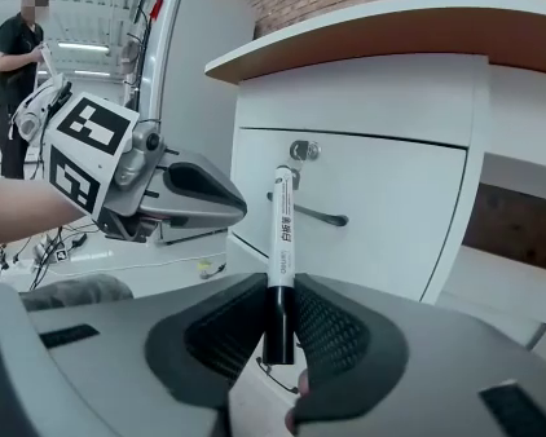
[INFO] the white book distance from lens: Not in this picture.
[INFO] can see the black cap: Yes.
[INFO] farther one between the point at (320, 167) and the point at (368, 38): The point at (320, 167).
